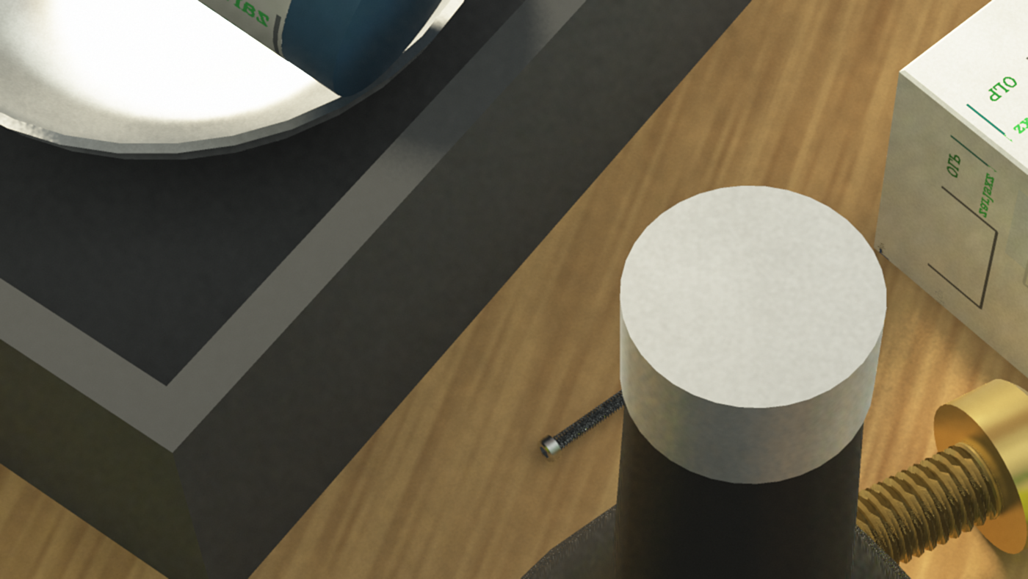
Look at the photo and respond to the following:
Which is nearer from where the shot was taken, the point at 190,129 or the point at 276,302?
the point at 276,302

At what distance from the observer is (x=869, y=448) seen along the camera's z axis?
62.7 centimetres

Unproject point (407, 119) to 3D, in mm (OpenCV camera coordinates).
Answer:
(-28, -45, 683)

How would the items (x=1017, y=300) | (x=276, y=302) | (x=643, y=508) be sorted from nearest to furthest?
1. (x=643, y=508)
2. (x=276, y=302)
3. (x=1017, y=300)

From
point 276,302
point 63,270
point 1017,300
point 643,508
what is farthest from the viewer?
point 63,270

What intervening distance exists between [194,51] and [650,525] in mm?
398

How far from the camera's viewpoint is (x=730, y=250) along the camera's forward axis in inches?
11.68

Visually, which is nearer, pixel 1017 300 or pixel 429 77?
pixel 1017 300

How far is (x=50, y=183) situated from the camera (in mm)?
675

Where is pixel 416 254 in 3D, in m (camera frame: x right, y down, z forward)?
(-0.022, -0.008, 0.601)

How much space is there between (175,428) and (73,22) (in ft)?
0.614

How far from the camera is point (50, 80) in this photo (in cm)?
68.5

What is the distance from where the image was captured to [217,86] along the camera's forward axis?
68.6 cm

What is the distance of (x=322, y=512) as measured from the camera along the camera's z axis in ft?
2.042

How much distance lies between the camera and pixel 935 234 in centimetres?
63.0

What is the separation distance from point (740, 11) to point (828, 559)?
1.291 feet

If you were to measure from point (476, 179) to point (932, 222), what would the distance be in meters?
0.112

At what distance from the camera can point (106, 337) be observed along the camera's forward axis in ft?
2.127

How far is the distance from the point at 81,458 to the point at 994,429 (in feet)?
0.676

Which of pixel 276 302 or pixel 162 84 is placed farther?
pixel 162 84

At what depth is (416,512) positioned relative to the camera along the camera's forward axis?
0.622 m

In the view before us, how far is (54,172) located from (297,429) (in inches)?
4.93

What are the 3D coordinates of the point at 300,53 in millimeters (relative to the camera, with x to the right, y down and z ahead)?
(-50, -55, 605)
